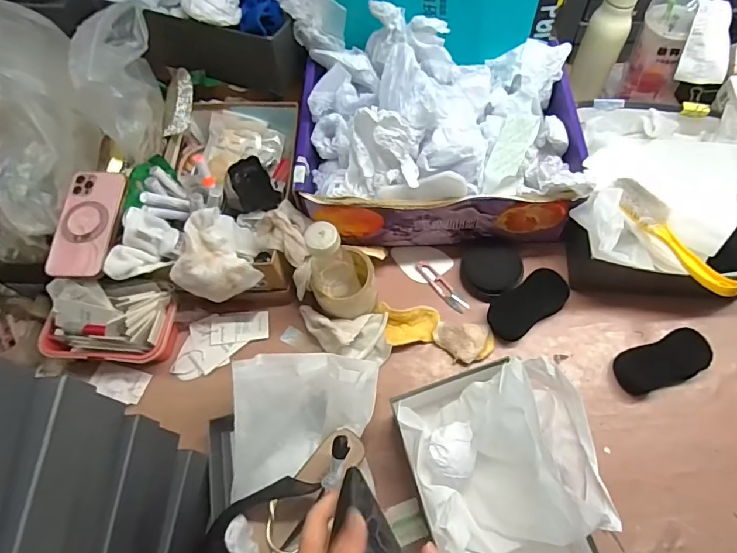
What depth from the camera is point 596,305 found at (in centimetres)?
66.4

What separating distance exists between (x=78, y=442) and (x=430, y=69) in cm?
60.2

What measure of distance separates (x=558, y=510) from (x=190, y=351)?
1.698 feet

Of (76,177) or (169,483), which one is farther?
(76,177)

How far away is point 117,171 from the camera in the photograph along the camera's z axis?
2.311 feet

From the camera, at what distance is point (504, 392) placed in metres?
0.505

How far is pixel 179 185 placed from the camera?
2.290 ft

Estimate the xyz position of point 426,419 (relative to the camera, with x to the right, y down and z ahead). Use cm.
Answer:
(8.0, 18.9, 61.0)

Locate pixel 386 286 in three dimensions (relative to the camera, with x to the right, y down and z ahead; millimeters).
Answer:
(31, 15, 716)

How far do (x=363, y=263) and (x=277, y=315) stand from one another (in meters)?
0.153

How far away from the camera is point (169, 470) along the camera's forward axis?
0.531 m

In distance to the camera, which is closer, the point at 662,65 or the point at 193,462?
the point at 193,462

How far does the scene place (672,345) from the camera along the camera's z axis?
1.960 feet

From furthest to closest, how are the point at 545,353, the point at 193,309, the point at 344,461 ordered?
the point at 193,309, the point at 545,353, the point at 344,461

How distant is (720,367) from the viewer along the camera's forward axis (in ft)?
1.943

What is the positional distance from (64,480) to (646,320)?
0.700m

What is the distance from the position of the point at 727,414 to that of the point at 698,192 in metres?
0.329

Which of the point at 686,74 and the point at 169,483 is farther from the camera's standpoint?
the point at 686,74

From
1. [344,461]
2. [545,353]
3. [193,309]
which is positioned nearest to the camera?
[344,461]

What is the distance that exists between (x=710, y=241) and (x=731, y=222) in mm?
36

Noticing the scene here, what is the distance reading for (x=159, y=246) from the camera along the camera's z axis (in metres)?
0.625

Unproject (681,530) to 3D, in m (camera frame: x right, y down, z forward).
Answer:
(0.378, 0.306, 0.522)

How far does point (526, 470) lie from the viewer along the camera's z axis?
0.496 meters
